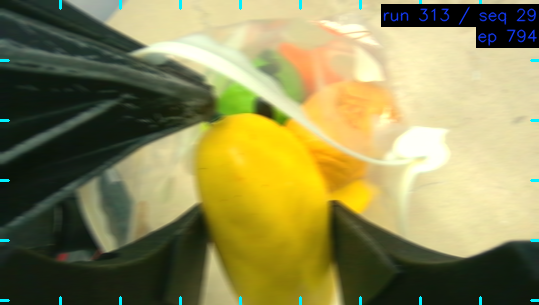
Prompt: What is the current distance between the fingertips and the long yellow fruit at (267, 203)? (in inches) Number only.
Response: 1.9

